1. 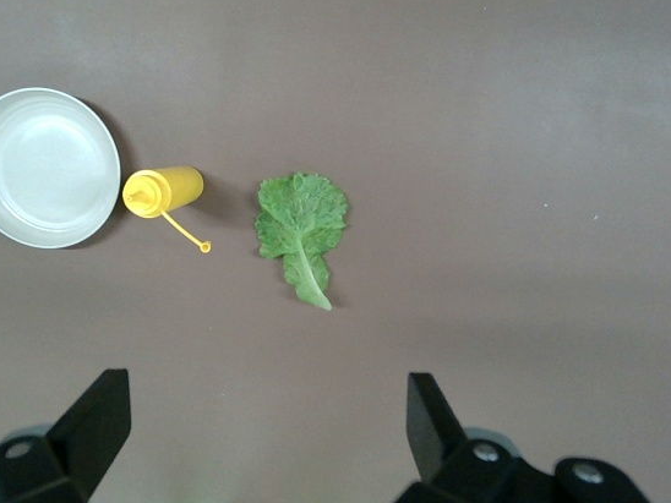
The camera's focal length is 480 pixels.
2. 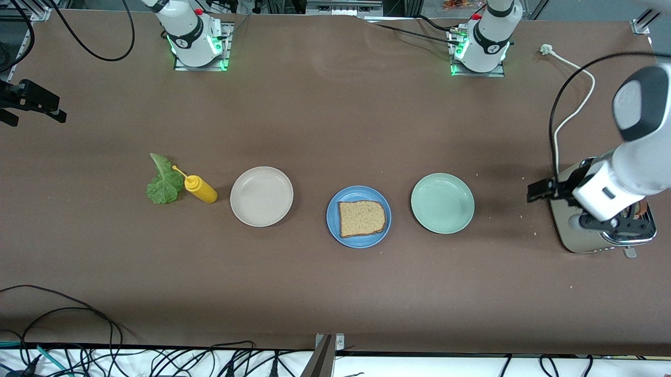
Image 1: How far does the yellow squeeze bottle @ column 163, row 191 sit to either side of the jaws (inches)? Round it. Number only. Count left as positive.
+5
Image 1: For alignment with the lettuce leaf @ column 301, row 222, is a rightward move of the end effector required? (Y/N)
Y.
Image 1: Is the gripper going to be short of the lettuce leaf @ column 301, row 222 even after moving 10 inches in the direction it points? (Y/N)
Y.
